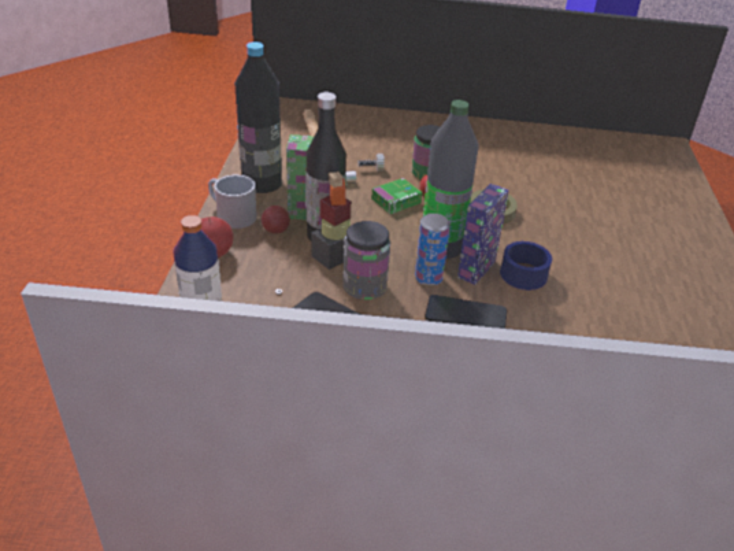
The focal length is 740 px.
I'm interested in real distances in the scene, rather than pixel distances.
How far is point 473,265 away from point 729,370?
1.901 ft

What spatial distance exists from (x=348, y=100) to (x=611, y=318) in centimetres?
96.4

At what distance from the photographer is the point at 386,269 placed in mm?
1325

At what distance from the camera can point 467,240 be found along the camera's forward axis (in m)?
1.349

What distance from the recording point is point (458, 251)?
4.784ft

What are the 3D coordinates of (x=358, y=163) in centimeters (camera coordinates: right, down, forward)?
(-1.9, -25.6, 169.4)

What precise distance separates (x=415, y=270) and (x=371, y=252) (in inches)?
5.62

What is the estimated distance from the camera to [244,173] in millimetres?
1594

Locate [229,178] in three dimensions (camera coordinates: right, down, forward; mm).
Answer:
(-277, -196, 1516)

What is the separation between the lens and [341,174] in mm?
1387

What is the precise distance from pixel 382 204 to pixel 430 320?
36.5cm

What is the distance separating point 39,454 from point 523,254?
1.504 metres

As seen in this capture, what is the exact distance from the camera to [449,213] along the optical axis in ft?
4.554

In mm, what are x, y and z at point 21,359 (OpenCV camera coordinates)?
(-1084, 264, 2414)

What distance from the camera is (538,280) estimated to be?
4.525 feet

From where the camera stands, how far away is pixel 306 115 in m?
1.856

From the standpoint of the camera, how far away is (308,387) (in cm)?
95.1

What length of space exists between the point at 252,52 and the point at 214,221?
339 millimetres
